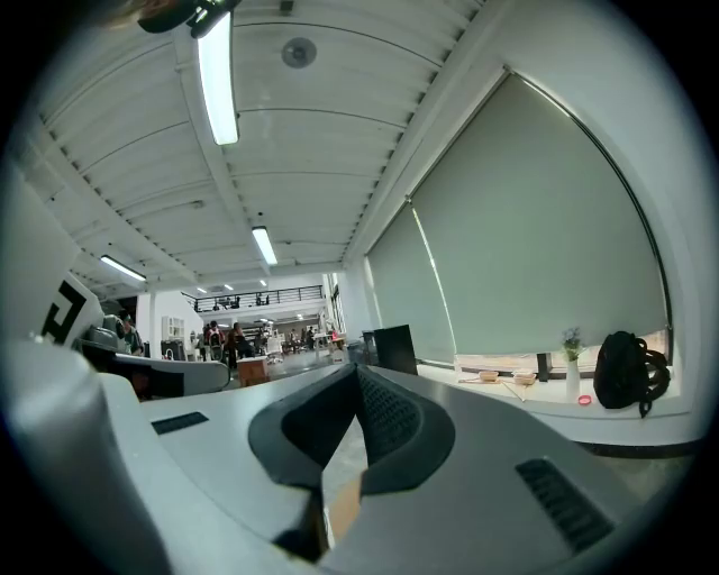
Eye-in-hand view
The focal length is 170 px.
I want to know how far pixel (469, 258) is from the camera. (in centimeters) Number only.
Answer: 133
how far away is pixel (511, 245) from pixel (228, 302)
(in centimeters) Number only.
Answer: 636
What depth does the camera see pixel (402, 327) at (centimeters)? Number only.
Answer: 169
